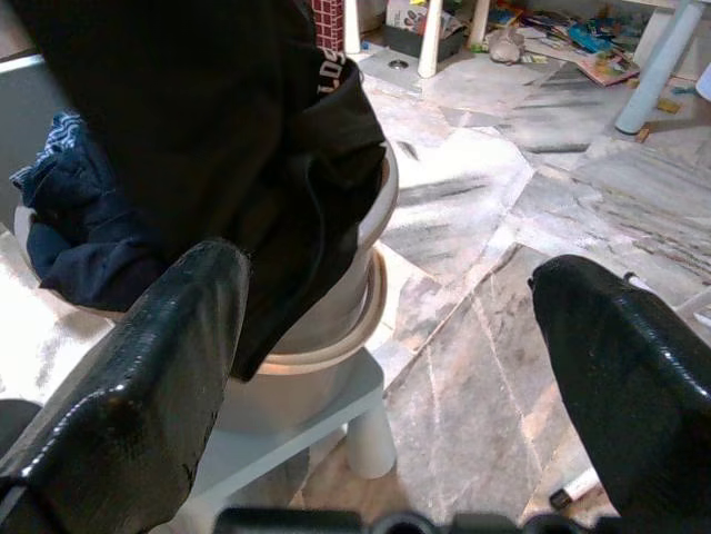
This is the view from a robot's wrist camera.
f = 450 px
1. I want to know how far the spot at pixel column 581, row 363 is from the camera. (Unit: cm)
roughly 8.4 cm
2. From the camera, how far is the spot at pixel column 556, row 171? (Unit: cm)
roughly 123.9 cm
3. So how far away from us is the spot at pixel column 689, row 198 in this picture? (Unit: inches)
roughly 45.6 in
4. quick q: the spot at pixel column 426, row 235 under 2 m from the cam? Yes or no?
yes
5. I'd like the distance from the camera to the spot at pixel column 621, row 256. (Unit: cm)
roughly 103.0 cm
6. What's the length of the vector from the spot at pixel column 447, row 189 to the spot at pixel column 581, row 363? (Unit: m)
roughly 1.148 m
